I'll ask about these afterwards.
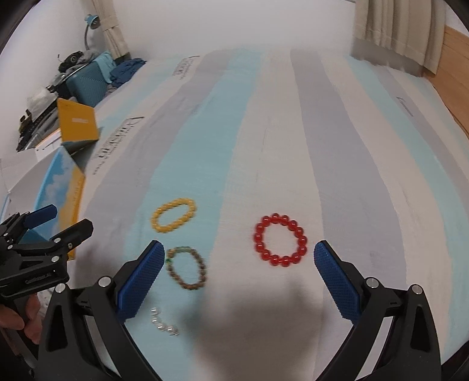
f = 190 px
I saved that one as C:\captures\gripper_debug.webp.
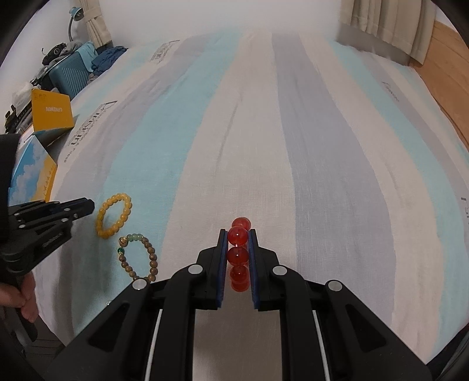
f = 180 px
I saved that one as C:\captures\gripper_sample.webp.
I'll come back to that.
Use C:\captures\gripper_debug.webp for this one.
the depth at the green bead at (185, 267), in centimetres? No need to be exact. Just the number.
23
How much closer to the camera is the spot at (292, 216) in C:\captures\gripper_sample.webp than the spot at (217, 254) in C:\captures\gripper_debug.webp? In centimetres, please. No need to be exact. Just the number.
3
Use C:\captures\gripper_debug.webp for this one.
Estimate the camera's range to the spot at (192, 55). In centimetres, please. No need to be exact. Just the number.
83
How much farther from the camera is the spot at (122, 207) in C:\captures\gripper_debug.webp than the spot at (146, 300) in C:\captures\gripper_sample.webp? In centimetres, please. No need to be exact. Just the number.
24
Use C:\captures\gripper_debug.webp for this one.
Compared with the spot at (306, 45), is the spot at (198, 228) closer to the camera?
Yes
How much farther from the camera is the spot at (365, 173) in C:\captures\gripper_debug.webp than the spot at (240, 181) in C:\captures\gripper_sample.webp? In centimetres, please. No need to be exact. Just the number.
6
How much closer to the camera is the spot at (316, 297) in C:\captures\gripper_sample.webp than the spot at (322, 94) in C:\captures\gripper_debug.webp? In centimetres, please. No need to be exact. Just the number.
43
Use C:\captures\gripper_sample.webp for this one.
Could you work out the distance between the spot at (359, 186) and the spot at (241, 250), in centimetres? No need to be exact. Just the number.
21
